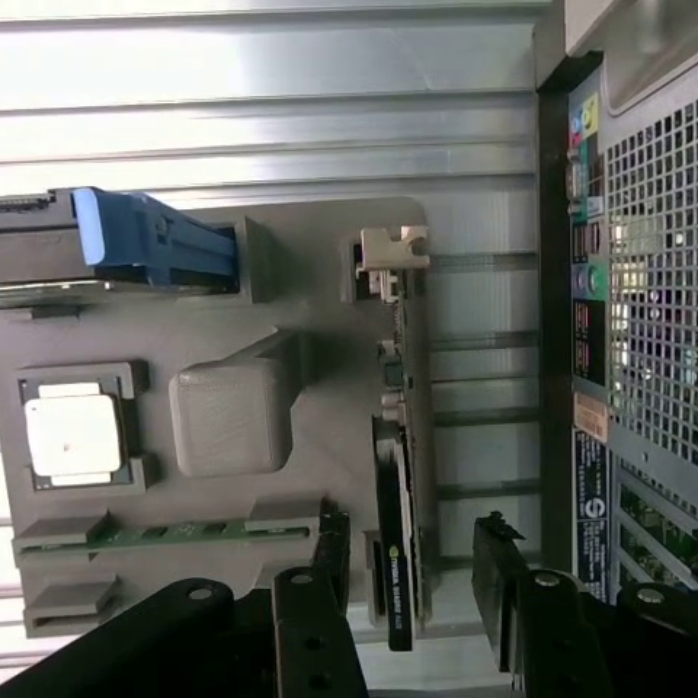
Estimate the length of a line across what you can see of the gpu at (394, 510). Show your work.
Actual size ≈ 9.4 cm
Opposite edges: (388, 421), (405, 650)
Apparent size = √((405 − 388)² + (650 − 421)²) = 230 px
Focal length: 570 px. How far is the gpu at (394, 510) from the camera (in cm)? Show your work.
Distance from the camera = focal length × actual size / apparent size = 570 × 9.4 / 230 = 23.3 cm
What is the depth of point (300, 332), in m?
0.286
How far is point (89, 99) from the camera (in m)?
0.274
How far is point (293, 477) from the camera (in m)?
0.294
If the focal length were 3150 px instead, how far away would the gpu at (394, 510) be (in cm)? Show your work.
Distance from the camera = focal length × actual size / apparent size = 3150 × 9.4 / 230 = 128.7 cm
